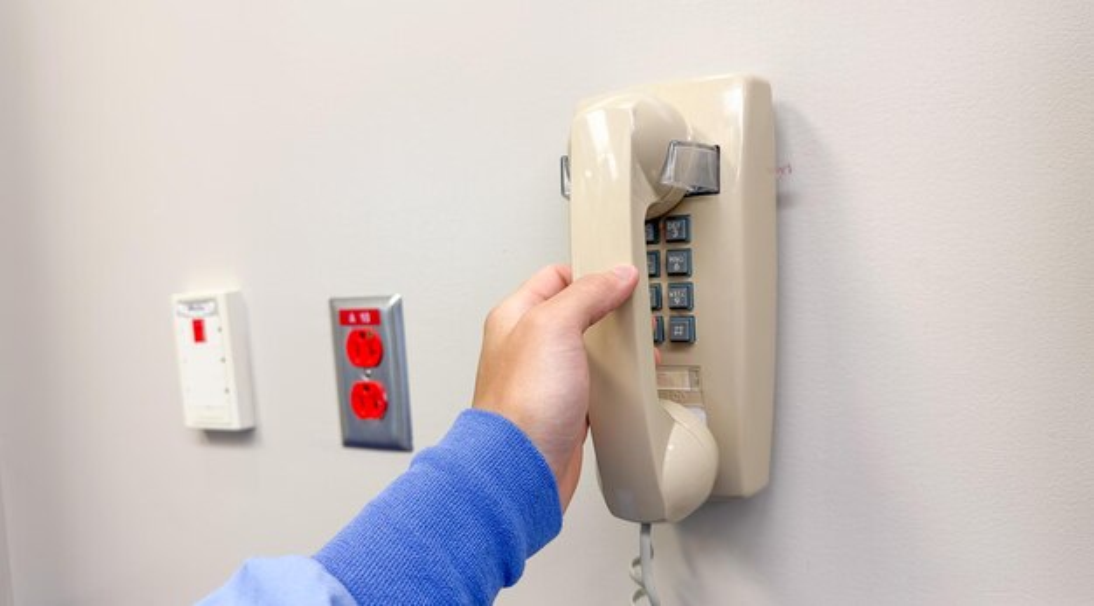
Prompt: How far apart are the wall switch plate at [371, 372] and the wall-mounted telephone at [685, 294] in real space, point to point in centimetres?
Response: 27.3

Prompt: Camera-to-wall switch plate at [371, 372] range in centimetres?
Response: 81.2

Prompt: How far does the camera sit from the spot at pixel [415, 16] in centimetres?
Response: 76.6

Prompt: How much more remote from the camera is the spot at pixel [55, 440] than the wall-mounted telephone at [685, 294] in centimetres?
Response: 42.1

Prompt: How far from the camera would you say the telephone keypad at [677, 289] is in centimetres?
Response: 63.5

